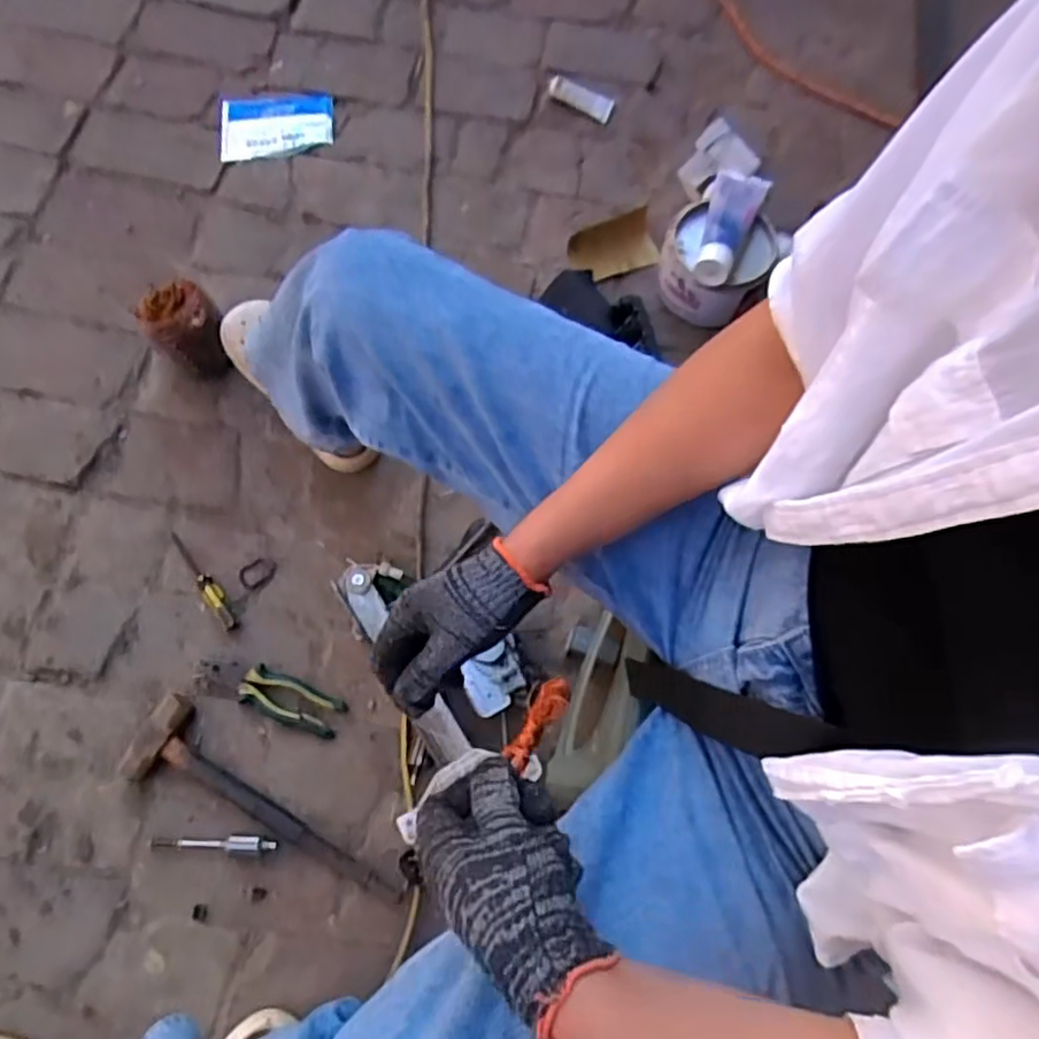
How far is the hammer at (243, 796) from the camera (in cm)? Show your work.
Opposite edges: (119, 764), (401, 896)
True size across the view ≈ 36.0 cm
Size in pixels = √((401 - 119)² + (896 - 764)²) = 311 px
Focal length ≈ 730 px
Distance = focal length × true size / size in pixels = 730 × 36.0 / 311 = 84.5 cm
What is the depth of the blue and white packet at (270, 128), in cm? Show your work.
Opposite edges: (220, 132), (334, 120)
True size across the view ≈ 17.9 cm
Size in pixels = √((334 - 220)² + (132 - 120)²) = 115 px
Distance = focal length × true size / size in pixels = 730 × 17.9 / 115 = 113.6 cm
